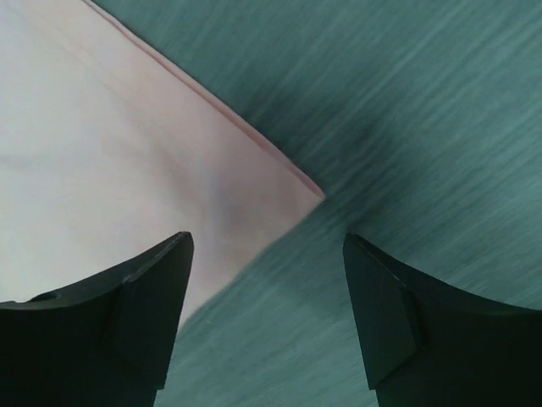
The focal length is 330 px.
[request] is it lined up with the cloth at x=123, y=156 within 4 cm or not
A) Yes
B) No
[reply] B
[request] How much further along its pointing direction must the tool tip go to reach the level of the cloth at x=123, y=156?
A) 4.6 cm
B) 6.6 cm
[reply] A
